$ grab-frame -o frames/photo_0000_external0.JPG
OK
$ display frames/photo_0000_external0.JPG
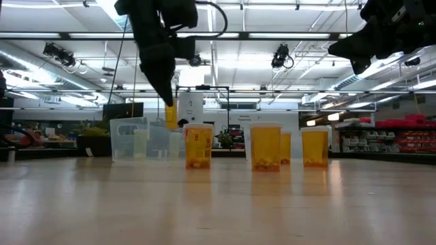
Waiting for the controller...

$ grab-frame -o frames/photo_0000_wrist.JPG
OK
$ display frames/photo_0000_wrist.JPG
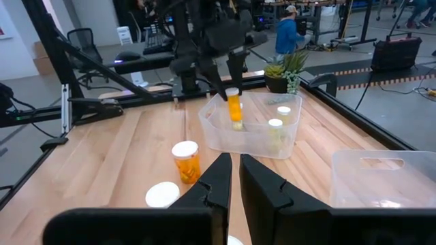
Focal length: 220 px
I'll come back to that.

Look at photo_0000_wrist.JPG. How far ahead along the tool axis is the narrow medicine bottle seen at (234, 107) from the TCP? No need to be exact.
About 31 cm
